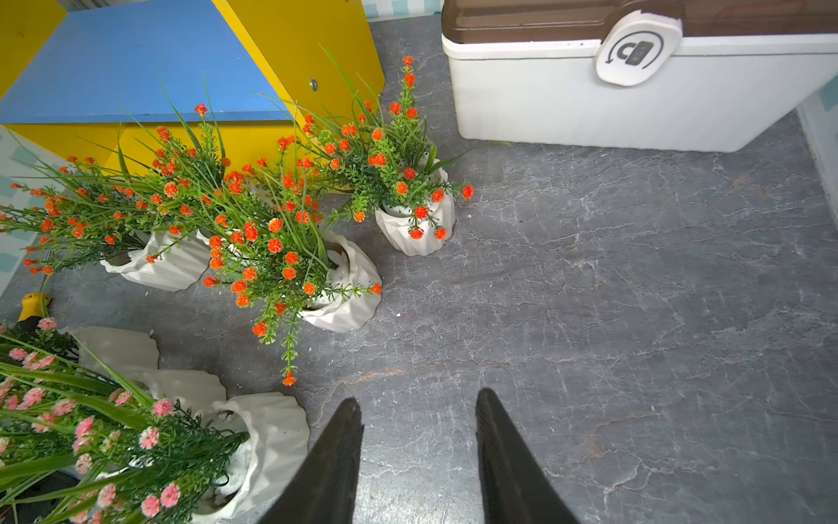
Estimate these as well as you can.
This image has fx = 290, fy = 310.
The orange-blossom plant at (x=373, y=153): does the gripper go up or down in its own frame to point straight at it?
up

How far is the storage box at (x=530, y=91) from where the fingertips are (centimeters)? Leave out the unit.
32.0

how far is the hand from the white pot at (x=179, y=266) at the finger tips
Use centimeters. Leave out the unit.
41.9

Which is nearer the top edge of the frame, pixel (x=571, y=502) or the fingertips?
the fingertips

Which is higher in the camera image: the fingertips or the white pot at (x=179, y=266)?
the white pot at (x=179, y=266)

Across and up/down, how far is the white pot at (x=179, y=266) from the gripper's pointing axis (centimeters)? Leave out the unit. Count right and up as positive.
-30.6, -9.7

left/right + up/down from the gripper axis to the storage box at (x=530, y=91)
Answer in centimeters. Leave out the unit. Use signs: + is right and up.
12.1, 9.2

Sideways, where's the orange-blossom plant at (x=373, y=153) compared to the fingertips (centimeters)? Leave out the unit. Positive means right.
-3.2

